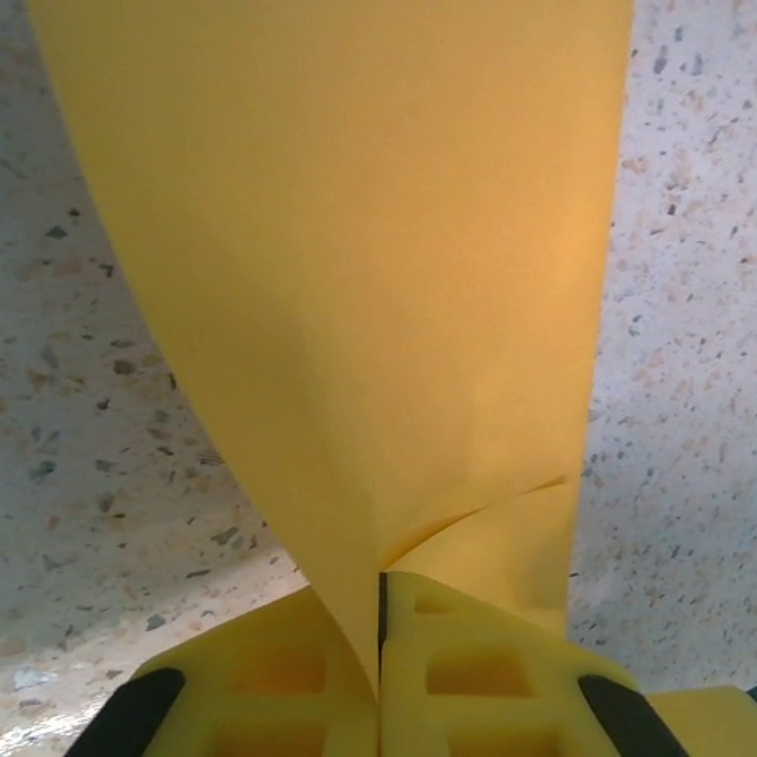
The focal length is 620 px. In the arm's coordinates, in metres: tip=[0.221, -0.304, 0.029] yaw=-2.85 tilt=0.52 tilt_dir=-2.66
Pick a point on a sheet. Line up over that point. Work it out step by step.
Sheet: at (357, 270)
Going straight down, the gripper lands at: (333, 543)
Error right in the picture ≈ 0.007 m
Error up in the picture ≈ 0.046 m
Picture right, in the arm's axes = (cos(yaw), sin(yaw)) = (cos(-2.85), sin(-2.85)) = (-0.958, -0.287)
Picture up, in the arm's axes = (-sin(yaw), cos(yaw)) = (0.287, -0.958)
Move = error right × picture right + error up × picture up = 0.007 × (-0.958, -0.287) + 0.046 × (0.287, -0.958) = (0.006, -0.046) m
Target = tip + move = (0.221, -0.304) + (0.006, -0.046) = (0.227, -0.350) m
Length of the move = √(0.006² + (-0.046)²) = 0.046 m
Already lined up (within 0.02 m)? 0.046 ≥ 0.02, so no
